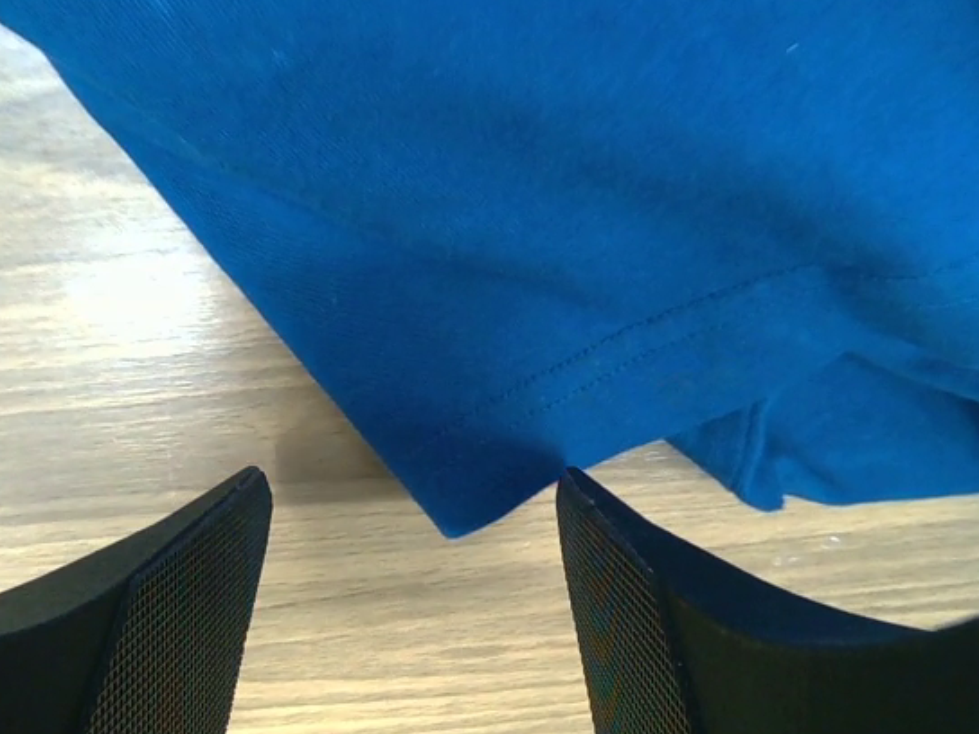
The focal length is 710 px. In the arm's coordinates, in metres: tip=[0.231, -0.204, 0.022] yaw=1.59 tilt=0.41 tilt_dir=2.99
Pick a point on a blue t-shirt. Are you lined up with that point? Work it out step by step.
Blue t-shirt: pixel (564, 211)
Where the gripper would land: (407, 470)
Error right in the picture ≈ 0.025 m
Error up in the picture ≈ 0.060 m
Picture right, in the arm's axes = (cos(yaw), sin(yaw)) = (cos(1.59), sin(1.59)) = (-0.019, 1.000)
Picture up, in the arm's axes = (-sin(yaw), cos(yaw)) = (-1.000, -0.019)
Move = error right × picture right + error up × picture up = 0.025 × (-0.019, 1.000) + 0.060 × (-1.000, -0.019) = (-0.060, 0.024) m
Target = tip + move = (0.231, -0.204) + (-0.060, 0.024) = (0.171, -0.180) m
Length of the move = √((-0.060)² + 0.024²) = 0.065 m
Lined up (within 0.02 m)? 0.065 ≥ 0.02, so no
